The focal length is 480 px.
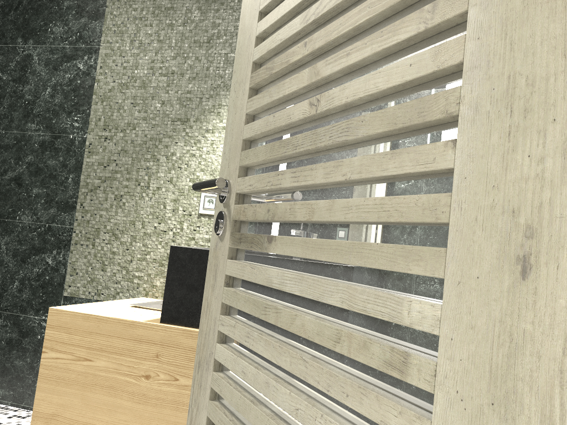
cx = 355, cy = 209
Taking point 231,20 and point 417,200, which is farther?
point 231,20

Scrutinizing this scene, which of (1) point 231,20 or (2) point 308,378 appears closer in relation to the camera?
(2) point 308,378

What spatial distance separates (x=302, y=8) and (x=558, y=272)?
2.70ft

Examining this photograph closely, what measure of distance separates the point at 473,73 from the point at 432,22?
12 centimetres

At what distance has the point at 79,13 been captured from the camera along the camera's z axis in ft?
9.92

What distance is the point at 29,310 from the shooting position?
2863mm

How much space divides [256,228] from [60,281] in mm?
2346

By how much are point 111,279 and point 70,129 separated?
0.96 metres

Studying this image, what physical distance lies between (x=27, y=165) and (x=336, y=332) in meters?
3.04

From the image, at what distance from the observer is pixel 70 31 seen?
9.92 feet

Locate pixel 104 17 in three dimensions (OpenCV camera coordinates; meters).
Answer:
(-1.55, -1.18, 2.98)

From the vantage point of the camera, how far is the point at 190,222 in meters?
2.70

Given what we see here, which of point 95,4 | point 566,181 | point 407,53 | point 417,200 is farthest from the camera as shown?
point 95,4

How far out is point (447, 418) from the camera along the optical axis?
0.53 m

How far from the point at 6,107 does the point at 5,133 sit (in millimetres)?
169

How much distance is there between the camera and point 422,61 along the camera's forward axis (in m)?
0.65

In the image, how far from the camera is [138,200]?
2.79 m

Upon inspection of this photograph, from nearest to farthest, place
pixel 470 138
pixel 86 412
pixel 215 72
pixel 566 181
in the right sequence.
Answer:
pixel 566 181 → pixel 470 138 → pixel 86 412 → pixel 215 72

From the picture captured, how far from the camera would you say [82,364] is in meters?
2.03

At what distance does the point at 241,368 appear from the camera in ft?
3.29

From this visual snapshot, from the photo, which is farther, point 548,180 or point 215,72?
point 215,72

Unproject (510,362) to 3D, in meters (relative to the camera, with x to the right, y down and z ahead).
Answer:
(0.15, 0.15, 0.47)

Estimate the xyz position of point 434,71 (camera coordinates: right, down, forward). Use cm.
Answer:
(10, -18, 63)
